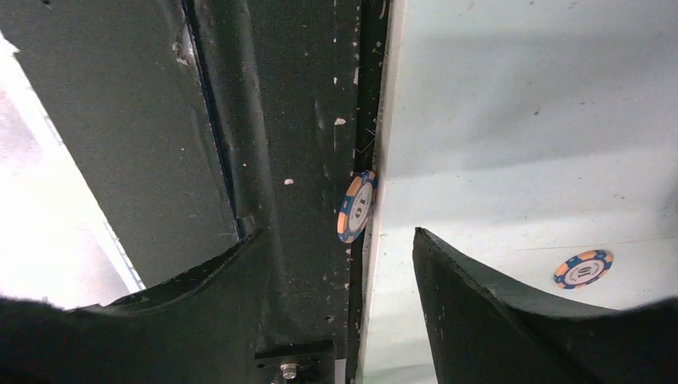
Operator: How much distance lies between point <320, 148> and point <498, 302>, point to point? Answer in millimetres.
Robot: 106 mm
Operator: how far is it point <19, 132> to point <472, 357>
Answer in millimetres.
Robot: 174 mm
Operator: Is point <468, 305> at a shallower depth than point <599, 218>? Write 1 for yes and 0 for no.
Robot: 1
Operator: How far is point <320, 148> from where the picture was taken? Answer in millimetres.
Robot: 157 mm
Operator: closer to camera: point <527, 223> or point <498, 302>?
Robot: point <498, 302>
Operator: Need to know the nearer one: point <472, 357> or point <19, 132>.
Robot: point <472, 357>
